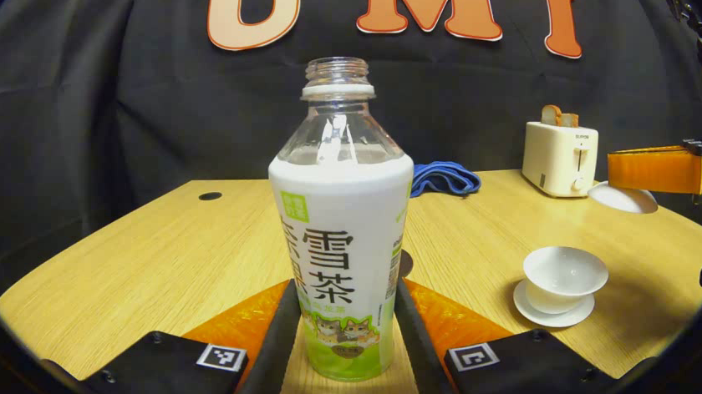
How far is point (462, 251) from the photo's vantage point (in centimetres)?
30.5

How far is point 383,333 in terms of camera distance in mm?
128

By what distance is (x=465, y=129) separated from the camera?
0.563m

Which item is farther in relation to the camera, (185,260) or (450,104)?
(450,104)

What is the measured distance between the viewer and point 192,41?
0.486 metres

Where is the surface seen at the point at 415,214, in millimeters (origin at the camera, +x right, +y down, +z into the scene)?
(107, 34, 431)

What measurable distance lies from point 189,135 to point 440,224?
64.3cm

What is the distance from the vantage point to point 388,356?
0.469ft

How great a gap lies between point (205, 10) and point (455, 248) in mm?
810

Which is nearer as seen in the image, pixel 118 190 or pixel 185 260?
pixel 185 260

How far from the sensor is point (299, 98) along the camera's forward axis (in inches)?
21.51

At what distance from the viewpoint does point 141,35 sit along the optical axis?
461 mm

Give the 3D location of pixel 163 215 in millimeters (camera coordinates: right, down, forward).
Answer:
(-360, 53, 424)

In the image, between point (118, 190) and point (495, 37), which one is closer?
point (495, 37)

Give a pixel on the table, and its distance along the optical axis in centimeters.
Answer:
(161, 271), 25.8 centimeters

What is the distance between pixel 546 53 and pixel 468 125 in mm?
320

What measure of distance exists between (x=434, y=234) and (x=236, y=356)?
1.066 ft

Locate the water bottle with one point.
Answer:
(339, 237)

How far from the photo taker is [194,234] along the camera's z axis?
366 millimetres
